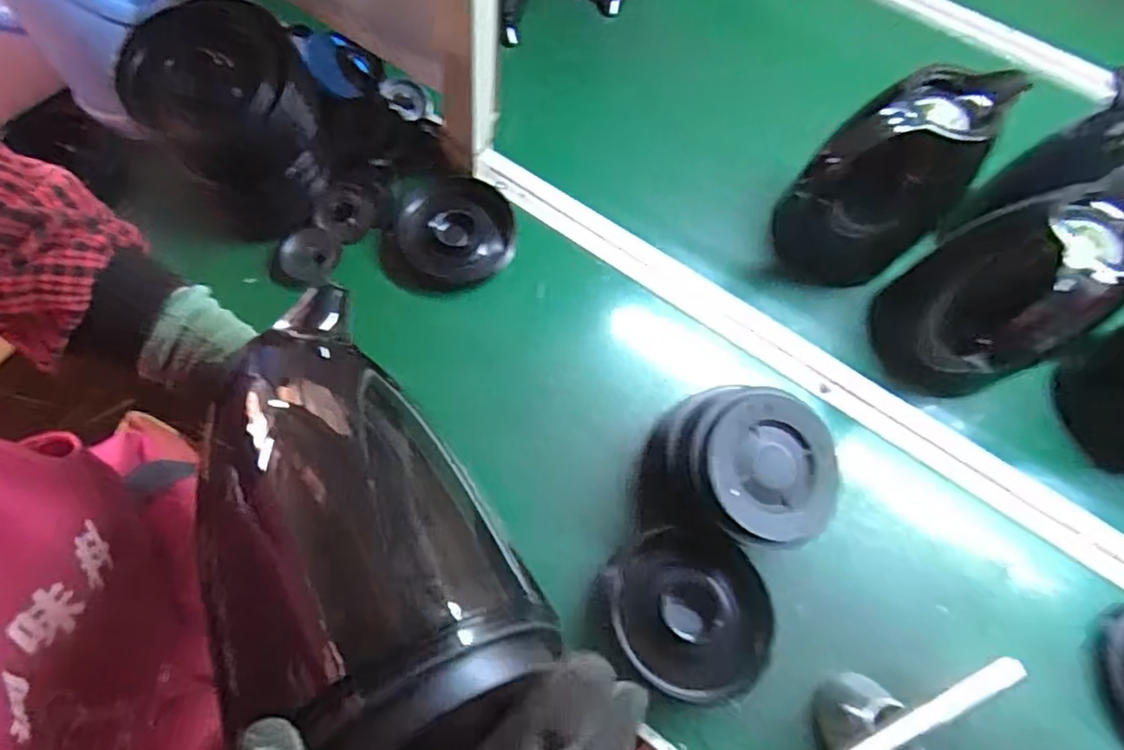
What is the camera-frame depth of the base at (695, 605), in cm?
50.2
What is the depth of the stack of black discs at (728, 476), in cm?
52.7
